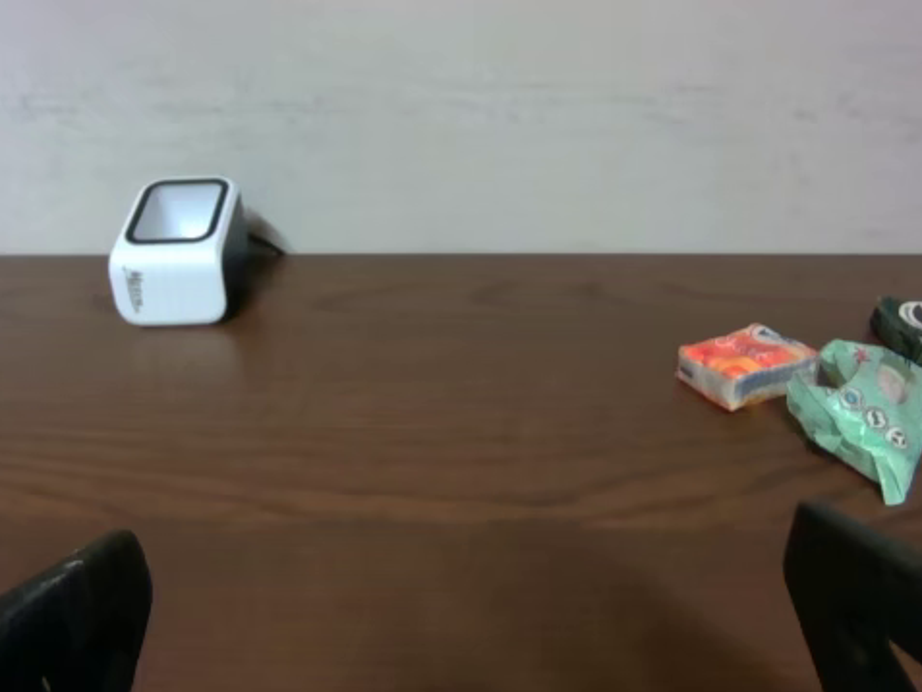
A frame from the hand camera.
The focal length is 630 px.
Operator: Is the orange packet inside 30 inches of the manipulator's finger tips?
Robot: yes
